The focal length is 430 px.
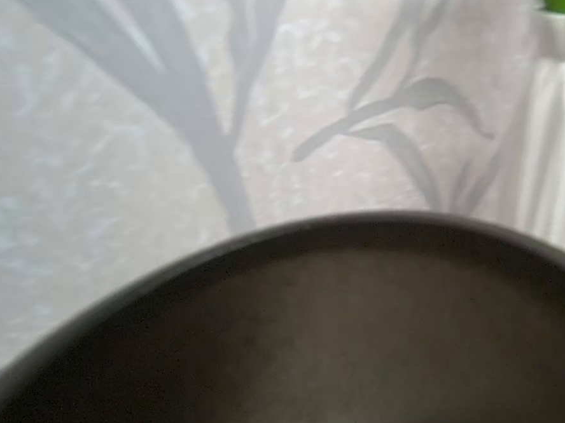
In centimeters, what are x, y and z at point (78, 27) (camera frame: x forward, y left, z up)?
(34.5, 12.8, 11.3)

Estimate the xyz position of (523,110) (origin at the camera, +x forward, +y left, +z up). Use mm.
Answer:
(265, -162, 65)

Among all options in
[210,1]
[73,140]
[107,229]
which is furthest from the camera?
[107,229]

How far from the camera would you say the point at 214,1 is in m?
0.348

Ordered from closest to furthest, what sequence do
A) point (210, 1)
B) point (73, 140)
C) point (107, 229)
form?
point (210, 1), point (73, 140), point (107, 229)

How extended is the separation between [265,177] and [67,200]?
15.0cm

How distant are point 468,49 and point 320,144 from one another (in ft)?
0.539

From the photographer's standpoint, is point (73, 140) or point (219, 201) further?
point (219, 201)

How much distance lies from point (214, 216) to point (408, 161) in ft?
0.630

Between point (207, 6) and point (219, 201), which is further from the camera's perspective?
point (219, 201)

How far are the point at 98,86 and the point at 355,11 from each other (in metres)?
0.200

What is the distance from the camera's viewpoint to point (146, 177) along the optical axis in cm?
39.3

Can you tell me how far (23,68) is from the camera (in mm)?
351

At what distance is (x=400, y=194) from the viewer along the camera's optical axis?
43.7cm

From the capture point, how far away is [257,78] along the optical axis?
37.4 centimetres

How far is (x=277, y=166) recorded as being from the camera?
0.406 metres

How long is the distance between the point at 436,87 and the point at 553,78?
15.9cm

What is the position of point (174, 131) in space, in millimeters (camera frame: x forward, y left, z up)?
(381, 79, 58)

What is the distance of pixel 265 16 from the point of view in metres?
0.356

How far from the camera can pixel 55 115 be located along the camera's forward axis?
1.199ft

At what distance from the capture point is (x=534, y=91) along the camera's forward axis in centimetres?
25.5

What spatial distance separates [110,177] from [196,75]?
0.102m

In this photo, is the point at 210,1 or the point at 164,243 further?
the point at 164,243
